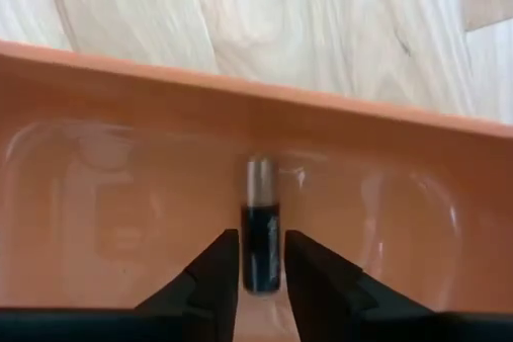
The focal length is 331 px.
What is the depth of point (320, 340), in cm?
7.9
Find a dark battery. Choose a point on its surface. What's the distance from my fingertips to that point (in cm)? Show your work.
Where the fingertips would meet: pixel (264, 239), depth ~ 10.9 cm
Dark battery: pixel (260, 218), depth ~ 11.7 cm
Forward = object depth - fingertip depth = 11.7 - 10.9 = 0.8 cm
Right of the fingertips ~ 0.0 cm
Down from the fingertips ~ -0.6 cm
Total distance = sqrt(forward**2 + right**2 + down**2) = sqrt(0.8**2 + 0.0**2 + (-0.6)**2) = 1.0 cm
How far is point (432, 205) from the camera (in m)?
0.128
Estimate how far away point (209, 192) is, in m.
0.125
